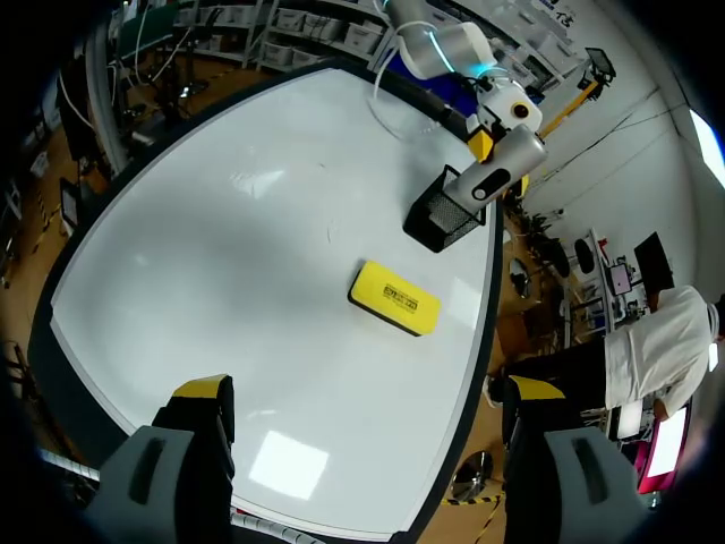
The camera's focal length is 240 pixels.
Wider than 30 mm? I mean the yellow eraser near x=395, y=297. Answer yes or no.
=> Yes
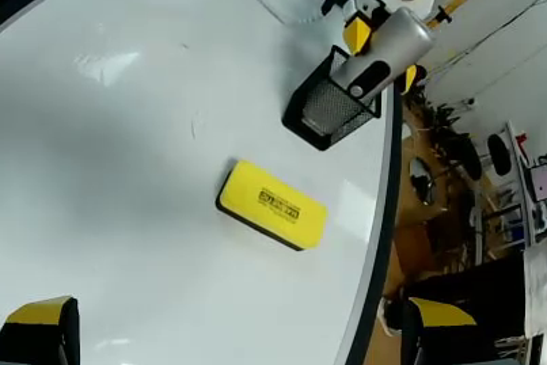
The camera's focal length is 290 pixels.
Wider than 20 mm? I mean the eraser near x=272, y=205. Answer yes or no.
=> Yes
